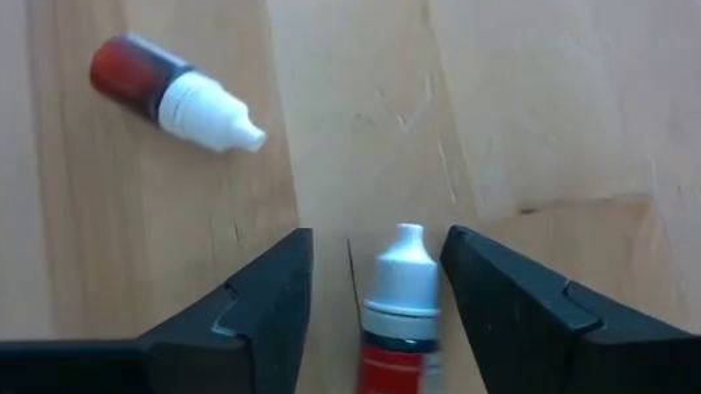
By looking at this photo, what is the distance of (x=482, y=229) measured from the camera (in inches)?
3.69

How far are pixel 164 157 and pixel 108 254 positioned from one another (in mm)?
27

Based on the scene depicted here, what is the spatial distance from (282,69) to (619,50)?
0.08 metres

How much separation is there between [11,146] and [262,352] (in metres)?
0.10

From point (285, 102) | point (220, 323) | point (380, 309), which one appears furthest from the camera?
point (285, 102)

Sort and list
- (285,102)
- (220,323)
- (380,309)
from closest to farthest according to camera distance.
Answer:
(220,323), (380,309), (285,102)

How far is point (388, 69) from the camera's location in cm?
10.4

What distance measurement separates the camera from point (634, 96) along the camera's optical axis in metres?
0.10

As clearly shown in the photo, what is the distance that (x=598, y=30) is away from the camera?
10.0cm

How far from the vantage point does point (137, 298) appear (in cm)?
10.2

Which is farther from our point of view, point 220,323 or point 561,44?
point 561,44

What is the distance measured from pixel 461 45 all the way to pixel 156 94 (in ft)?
0.24

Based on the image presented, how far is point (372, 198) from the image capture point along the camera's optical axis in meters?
0.10

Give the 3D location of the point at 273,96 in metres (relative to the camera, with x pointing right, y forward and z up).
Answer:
(-0.019, 0.106, 0.025)

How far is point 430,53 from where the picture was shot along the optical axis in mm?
103

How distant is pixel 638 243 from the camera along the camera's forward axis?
0.291ft

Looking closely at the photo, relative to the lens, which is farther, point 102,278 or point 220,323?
point 102,278

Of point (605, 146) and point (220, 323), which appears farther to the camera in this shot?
point (605, 146)

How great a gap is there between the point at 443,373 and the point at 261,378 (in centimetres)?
4.7

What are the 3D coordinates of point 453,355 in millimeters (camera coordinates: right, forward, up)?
(22, 94, -34)

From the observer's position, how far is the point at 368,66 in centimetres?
10.4

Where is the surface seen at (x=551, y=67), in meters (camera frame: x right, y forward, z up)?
(0.048, 0.100, 0.031)

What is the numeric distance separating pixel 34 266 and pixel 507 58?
0.12 m
